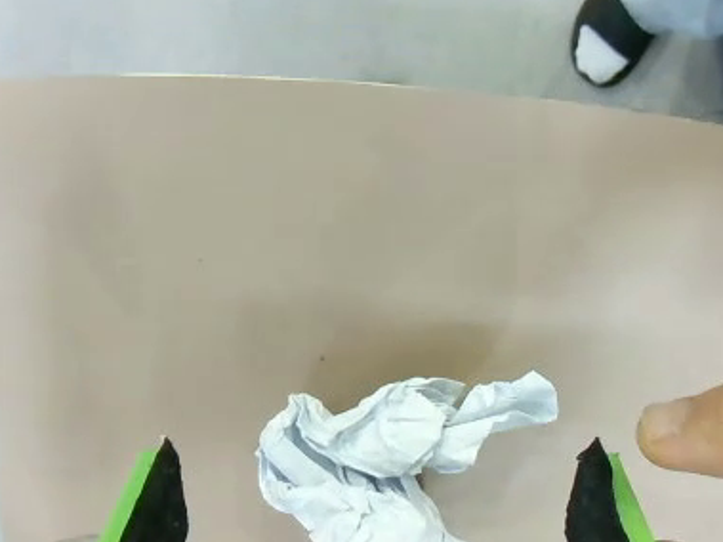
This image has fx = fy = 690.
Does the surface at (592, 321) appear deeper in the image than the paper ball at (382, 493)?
Yes
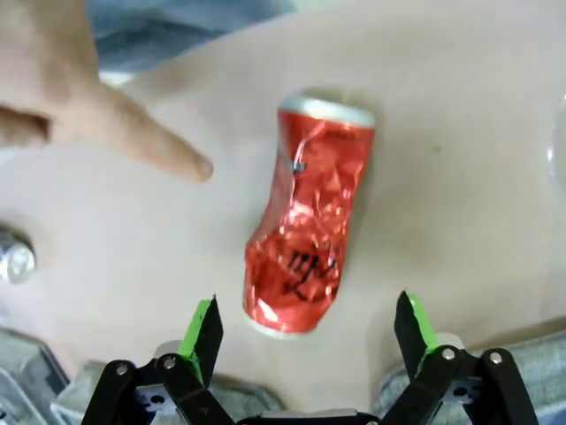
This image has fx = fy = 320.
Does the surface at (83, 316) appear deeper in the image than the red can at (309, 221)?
Yes
